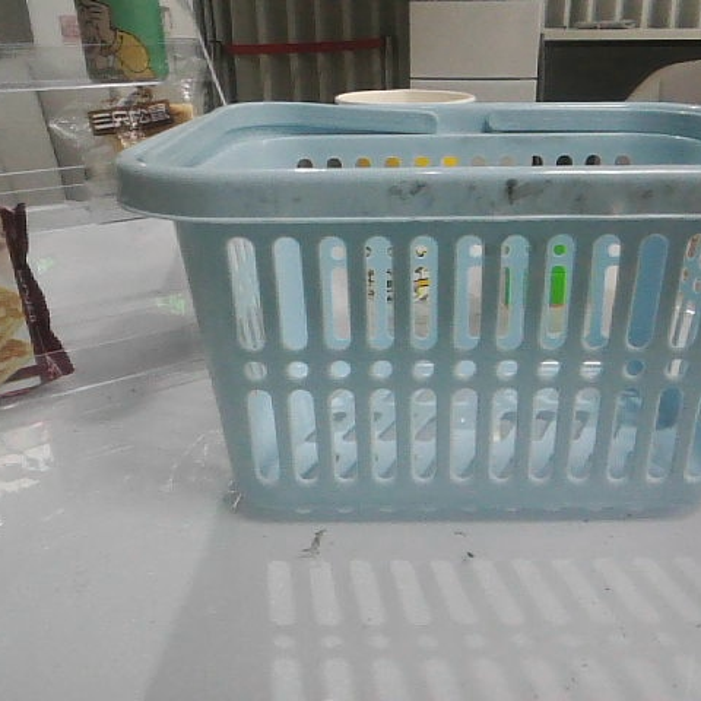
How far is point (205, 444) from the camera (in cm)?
43.7
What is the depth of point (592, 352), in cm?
32.1
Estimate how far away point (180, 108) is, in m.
0.57
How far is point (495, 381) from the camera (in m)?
0.33
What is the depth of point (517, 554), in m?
0.35
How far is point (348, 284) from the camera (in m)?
0.31
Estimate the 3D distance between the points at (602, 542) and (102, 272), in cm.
59.4
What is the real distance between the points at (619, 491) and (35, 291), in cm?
40.4
